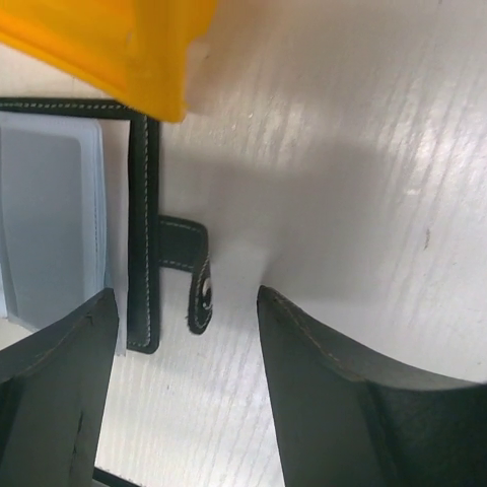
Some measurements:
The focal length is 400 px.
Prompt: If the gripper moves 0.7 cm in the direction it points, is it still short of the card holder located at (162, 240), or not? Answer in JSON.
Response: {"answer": true}

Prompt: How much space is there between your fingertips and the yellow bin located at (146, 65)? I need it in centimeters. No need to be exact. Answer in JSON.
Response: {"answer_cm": 8}

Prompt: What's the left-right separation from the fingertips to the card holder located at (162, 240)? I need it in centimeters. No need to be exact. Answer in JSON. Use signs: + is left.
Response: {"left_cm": 1}

